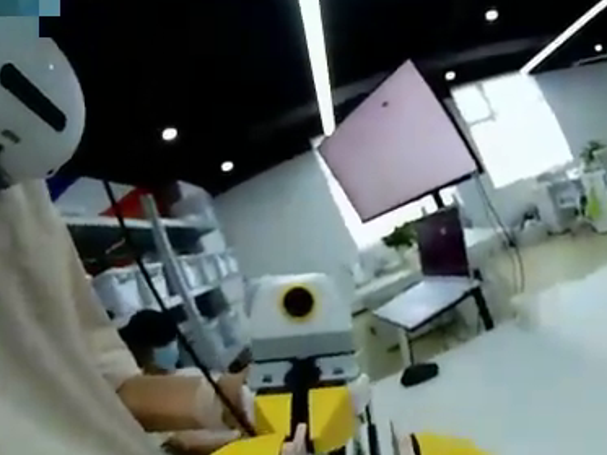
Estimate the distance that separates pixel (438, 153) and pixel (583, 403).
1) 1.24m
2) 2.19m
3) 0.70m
3) 0.70m
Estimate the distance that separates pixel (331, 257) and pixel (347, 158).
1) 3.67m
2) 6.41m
1) 3.67m
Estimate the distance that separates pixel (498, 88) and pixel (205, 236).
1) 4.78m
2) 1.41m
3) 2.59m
1) 4.78m
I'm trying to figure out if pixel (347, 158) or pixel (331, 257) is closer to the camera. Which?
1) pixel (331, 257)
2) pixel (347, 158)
2) pixel (347, 158)
